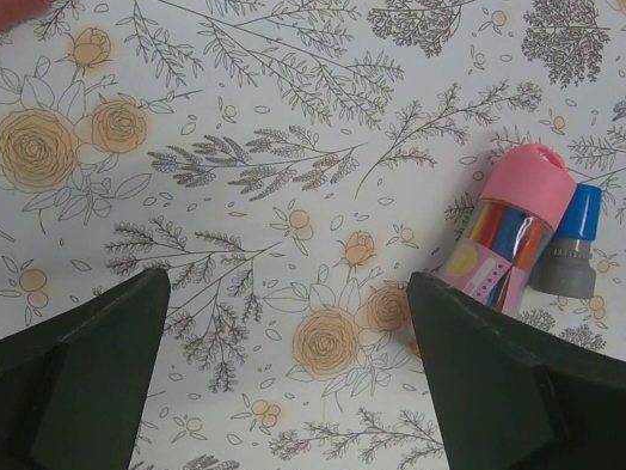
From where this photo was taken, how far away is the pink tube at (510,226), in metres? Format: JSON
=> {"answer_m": 0.246}
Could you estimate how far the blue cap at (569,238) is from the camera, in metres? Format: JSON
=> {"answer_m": 0.268}
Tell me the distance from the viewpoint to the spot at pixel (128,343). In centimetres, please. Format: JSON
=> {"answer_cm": 11.5}
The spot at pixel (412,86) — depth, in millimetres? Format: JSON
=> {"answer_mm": 262}
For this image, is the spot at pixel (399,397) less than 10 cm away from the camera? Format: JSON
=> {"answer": false}
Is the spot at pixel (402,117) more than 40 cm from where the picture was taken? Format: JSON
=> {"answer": false}
